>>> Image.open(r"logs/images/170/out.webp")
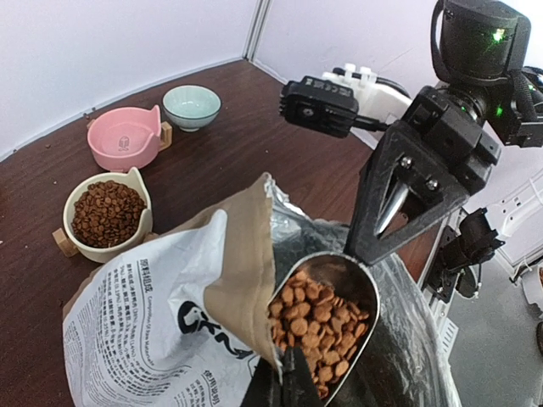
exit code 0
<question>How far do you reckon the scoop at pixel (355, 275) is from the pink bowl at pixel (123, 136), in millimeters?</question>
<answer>461</answer>
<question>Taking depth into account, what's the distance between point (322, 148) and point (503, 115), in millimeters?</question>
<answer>444</answer>
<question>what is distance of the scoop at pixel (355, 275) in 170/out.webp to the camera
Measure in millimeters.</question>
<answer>151</answer>
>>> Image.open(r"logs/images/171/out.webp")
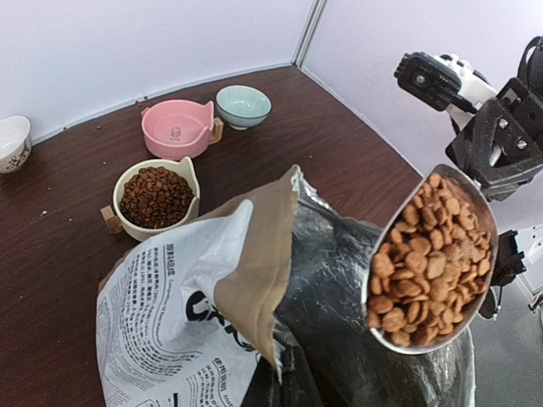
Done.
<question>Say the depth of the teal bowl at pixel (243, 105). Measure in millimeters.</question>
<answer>568</answer>
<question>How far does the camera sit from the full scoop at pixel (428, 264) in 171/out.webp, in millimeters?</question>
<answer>98</answer>
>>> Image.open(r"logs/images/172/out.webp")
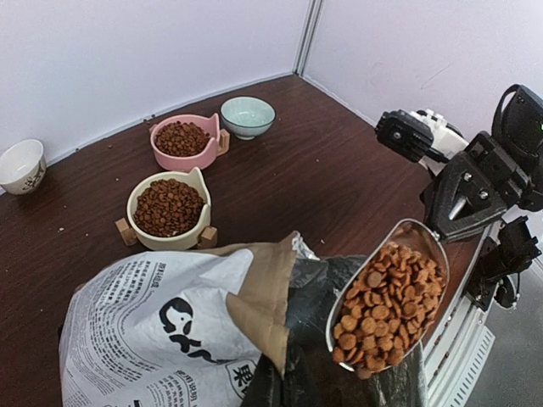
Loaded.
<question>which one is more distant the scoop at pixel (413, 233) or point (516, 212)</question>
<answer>point (516, 212)</answer>
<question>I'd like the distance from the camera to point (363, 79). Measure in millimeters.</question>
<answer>730</answer>
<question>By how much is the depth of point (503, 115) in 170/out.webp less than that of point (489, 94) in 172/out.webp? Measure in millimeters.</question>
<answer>313</answer>
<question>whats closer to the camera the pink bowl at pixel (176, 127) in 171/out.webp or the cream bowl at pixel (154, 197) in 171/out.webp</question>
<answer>cream bowl</answer>
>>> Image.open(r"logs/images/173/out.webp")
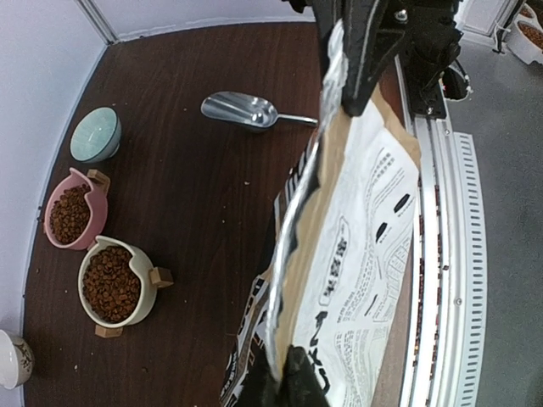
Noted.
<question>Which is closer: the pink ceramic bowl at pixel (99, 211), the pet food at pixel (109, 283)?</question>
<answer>pet food</answer>
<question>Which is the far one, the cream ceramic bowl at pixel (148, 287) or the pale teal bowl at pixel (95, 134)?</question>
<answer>pale teal bowl</answer>
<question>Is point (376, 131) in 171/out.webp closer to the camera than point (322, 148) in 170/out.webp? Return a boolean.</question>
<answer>false</answer>
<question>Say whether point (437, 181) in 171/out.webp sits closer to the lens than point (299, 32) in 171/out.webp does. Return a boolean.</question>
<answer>true</answer>
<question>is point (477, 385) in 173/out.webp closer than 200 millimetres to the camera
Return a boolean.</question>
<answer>false</answer>
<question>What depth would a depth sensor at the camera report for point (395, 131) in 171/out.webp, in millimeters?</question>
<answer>728</answer>
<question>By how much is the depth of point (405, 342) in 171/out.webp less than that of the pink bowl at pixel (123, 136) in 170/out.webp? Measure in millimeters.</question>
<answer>352</answer>
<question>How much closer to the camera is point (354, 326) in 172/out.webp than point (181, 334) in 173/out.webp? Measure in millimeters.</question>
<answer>233</answer>
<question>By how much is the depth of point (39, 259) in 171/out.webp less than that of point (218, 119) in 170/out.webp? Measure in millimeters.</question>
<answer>255</answer>
